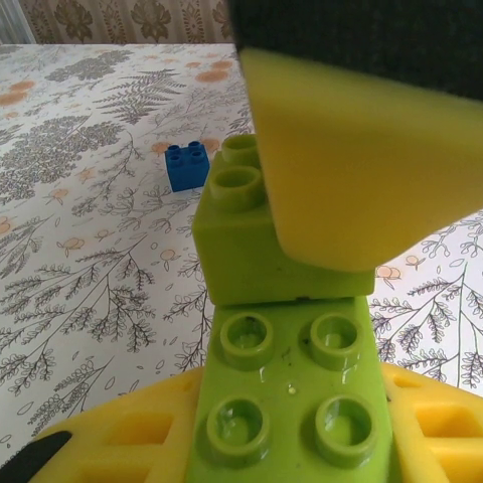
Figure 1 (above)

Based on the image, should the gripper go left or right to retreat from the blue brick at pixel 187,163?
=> right
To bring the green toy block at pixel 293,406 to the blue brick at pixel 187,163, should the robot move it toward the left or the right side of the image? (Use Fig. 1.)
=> left
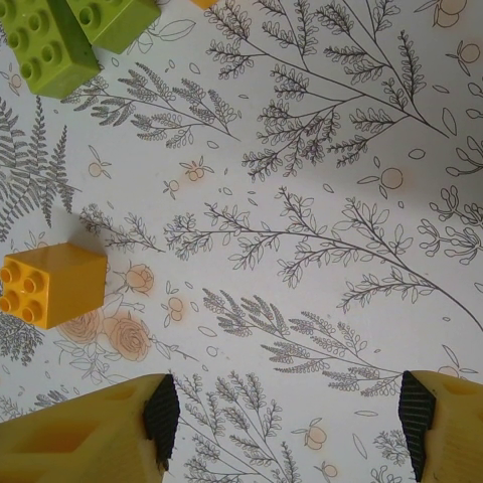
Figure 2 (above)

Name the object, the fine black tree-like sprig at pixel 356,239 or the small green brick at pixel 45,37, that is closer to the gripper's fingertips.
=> the fine black tree-like sprig
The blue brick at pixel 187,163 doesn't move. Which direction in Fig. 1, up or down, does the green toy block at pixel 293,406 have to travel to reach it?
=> up
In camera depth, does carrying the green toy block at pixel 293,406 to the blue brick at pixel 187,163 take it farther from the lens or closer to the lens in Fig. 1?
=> farther
